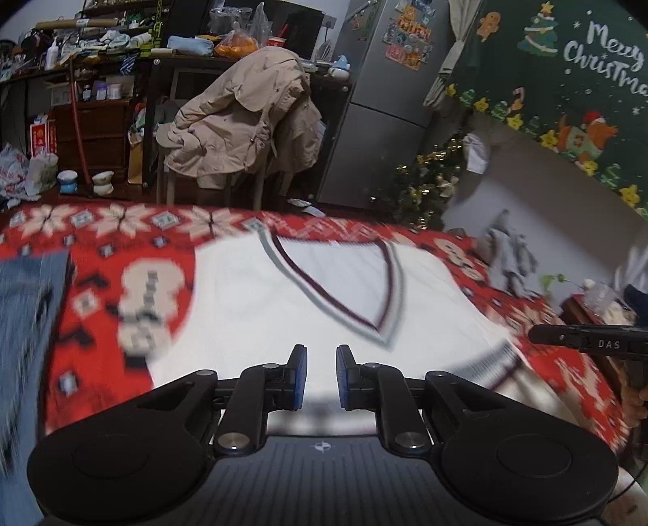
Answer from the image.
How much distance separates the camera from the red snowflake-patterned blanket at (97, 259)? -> 27.2 centimetres
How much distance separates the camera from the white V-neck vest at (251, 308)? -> 28.0 centimetres
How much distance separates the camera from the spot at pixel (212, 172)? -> 82.9 centimetres
